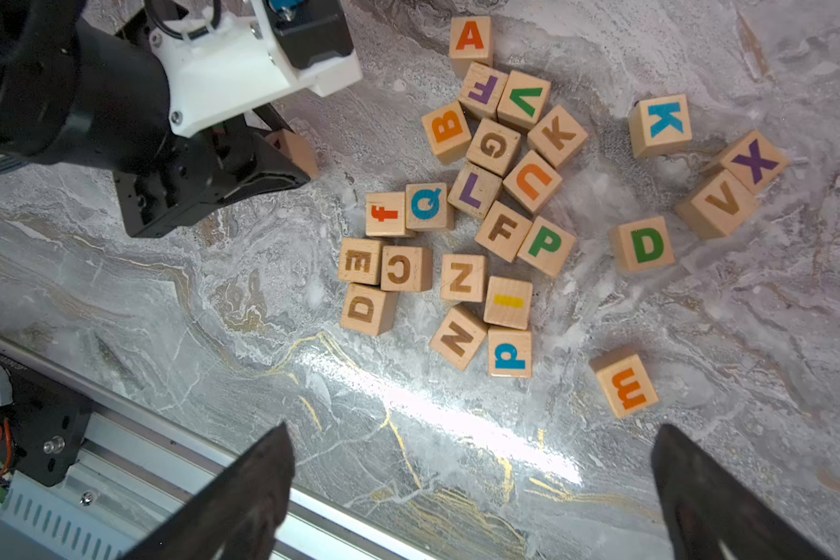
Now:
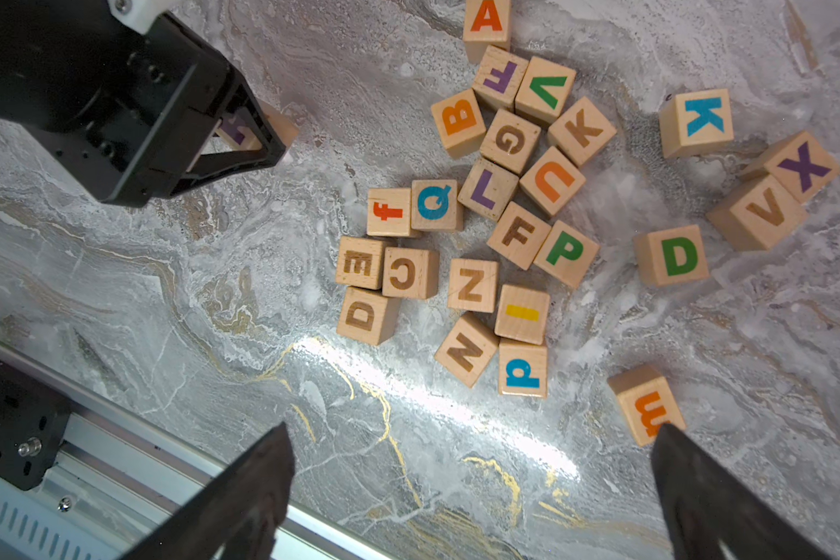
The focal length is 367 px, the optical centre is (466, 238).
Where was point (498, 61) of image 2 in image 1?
[481, 76]
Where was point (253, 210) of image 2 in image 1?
[261, 218]
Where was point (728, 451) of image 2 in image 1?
[701, 424]
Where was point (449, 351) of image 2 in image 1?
[442, 338]
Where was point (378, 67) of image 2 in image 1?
[374, 84]
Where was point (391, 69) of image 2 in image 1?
[385, 85]
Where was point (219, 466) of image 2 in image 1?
[231, 457]
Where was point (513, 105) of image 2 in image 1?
[495, 114]
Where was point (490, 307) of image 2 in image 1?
[479, 297]
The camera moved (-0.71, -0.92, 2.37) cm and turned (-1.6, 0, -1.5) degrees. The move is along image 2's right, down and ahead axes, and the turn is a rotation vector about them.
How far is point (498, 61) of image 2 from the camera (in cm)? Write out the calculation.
Match in image 1: (481, 76)
Lens distortion: small, but non-square pixels can throw off triangulation
Depth by eye ≈ 23.6 cm
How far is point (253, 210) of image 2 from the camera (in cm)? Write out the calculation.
Match in image 1: (261, 218)
Lens distortion: small
Corrected for the turn = (261, 218) rotated by (1.6, 0, 1.5) degrees = (261, 202)
Parallax in x = 261 - 253 = 8 px, too small to triangulate
Depth by eye ≈ 28.6 cm
